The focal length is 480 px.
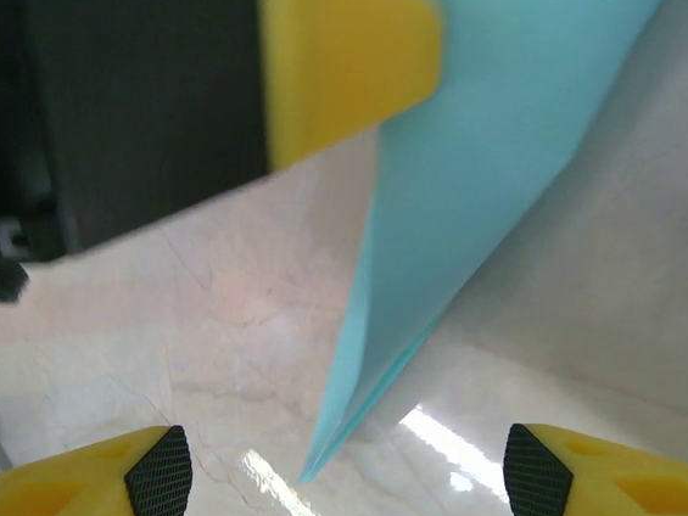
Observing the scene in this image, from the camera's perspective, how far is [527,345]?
0.372ft

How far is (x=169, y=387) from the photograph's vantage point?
208 millimetres

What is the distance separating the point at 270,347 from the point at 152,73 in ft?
0.390

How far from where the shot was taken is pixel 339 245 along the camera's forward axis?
148mm

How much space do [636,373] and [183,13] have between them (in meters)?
0.106

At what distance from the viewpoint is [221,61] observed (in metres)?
0.063

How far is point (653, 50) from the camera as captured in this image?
0.097 meters

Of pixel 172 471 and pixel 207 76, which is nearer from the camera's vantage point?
pixel 207 76

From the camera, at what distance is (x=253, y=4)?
0.061 meters

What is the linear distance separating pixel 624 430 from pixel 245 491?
0.439ft

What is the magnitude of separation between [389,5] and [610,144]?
59 mm

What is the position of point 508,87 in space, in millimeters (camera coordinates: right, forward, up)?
(31, 92, 33)

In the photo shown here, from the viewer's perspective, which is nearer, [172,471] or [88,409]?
[172,471]

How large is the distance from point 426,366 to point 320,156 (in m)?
0.072

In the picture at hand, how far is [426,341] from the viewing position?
0.130m

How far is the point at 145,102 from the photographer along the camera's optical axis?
0.209 feet

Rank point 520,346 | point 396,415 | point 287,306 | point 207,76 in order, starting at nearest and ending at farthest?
point 207,76 < point 520,346 < point 396,415 < point 287,306

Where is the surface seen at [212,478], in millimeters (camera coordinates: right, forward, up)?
(-53, 190, -90)

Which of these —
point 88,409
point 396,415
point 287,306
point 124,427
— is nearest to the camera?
point 396,415

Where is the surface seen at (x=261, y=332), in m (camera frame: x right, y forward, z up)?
(-0.030, 0.171, -0.027)

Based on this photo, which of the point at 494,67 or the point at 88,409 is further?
the point at 88,409

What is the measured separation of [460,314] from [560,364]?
2.6 cm

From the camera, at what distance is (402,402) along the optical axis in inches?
5.31
